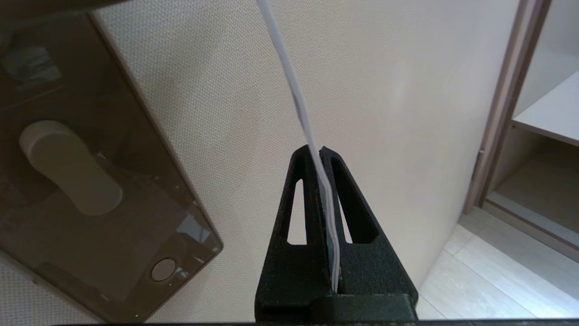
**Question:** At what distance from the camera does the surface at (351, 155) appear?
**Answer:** Maybe 12.8 inches.

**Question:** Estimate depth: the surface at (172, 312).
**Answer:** Somewhere near 8.3 inches.

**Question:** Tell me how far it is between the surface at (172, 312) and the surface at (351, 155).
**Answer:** Straight line: 8.8 inches.

